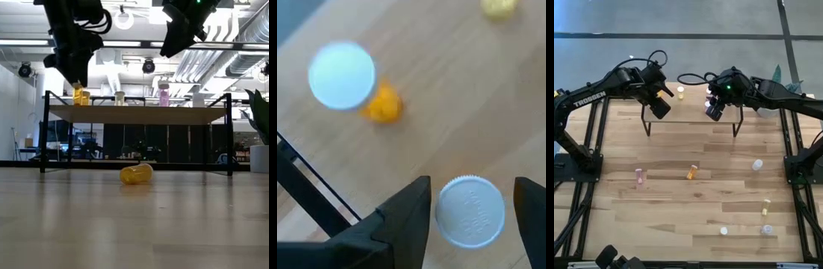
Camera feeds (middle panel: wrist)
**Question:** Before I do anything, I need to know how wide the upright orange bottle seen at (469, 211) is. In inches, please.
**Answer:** 1.0 inches

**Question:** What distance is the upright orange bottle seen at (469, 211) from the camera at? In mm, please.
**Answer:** 101 millimeters

